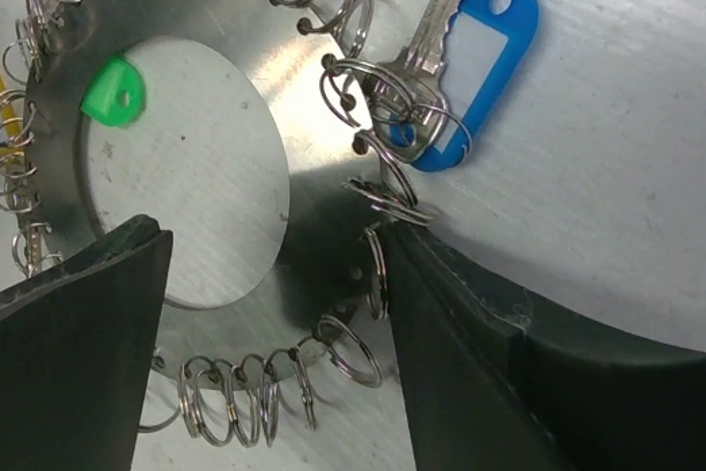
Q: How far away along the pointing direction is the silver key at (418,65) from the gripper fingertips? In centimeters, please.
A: 2.6 centimeters
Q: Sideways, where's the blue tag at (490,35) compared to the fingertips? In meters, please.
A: right 0.049 meters
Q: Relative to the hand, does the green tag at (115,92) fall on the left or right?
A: left
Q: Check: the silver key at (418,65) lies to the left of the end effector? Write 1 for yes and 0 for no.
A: 0
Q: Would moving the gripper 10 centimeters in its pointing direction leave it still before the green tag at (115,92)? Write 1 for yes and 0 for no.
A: 0
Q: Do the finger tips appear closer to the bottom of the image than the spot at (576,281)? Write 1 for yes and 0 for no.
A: 0
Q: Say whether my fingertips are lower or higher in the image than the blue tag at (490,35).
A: lower
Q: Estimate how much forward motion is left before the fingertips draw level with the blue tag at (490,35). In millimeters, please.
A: 23 millimeters
